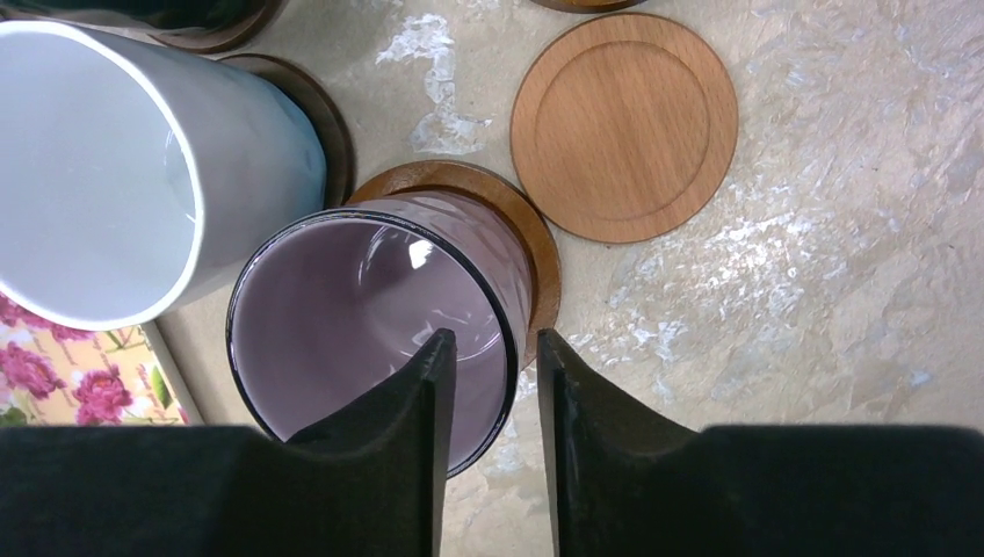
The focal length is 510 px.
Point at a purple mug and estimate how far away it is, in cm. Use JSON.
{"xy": [400, 266], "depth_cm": 22.6}
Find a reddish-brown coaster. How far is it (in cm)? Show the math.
Position in the image: (627, 103)
Endpoints: (512, 128), (737, 128)
Apparent size = 737 - 512 = 225 px
Actual size: about 8.9 cm
Distance = focal length * actual size / apparent size = 510 * 8.9 / 225 = 20.2 cm
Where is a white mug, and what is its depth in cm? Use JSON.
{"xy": [161, 156], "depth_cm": 22.0}
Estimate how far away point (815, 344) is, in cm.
22.3
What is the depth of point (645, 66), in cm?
19.5
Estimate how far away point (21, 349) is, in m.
0.28
